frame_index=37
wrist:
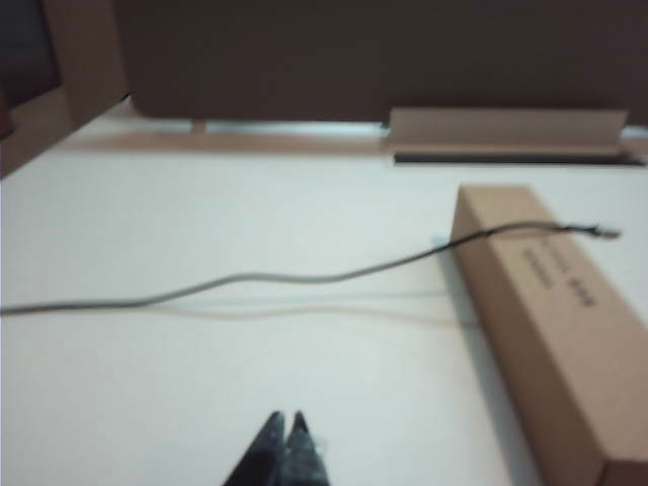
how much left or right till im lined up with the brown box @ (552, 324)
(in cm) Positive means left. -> -13.5
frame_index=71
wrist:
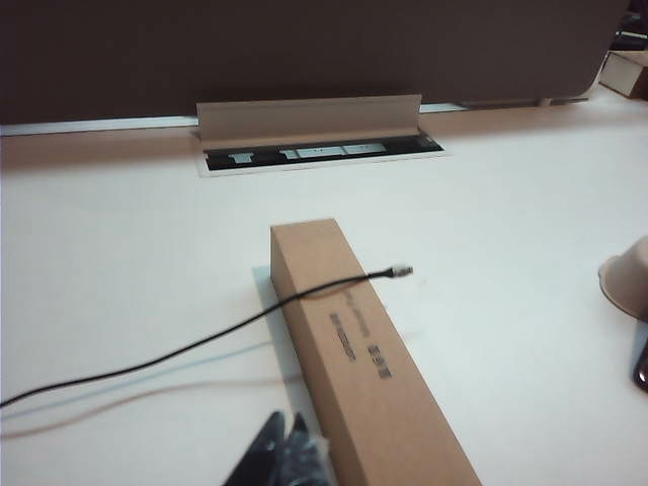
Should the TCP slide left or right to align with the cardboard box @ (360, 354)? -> right
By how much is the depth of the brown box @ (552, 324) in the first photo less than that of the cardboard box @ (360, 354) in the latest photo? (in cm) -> 6.4
